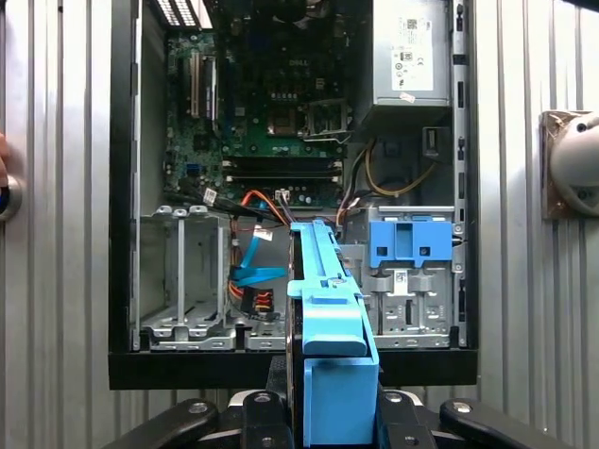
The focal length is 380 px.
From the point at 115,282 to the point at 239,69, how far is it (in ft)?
1.089

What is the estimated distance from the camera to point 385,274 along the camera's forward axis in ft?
1.232

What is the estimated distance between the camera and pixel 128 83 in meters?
0.357

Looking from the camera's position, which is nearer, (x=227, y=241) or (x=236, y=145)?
(x=227, y=241)

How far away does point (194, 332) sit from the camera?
368mm

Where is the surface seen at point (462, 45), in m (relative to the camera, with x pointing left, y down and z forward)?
(-0.165, -0.181, 0.379)

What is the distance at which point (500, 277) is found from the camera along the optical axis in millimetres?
546

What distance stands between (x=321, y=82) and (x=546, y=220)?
1.267 feet

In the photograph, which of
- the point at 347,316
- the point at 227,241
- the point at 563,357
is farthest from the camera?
the point at 563,357

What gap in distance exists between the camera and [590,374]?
1.794 feet

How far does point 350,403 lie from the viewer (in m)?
0.103

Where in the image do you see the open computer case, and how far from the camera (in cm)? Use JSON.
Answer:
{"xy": [125, 187], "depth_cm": 35.5}

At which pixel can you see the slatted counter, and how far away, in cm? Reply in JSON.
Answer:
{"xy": [526, 282], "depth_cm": 54.7}

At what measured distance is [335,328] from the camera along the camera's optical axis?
10.4 centimetres

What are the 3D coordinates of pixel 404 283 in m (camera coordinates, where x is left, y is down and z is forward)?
(-0.105, 0.059, 0.375)

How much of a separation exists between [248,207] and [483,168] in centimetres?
35.1

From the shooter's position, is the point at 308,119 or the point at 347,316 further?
the point at 308,119

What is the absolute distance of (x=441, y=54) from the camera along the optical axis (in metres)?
0.387

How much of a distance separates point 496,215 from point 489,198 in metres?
0.027
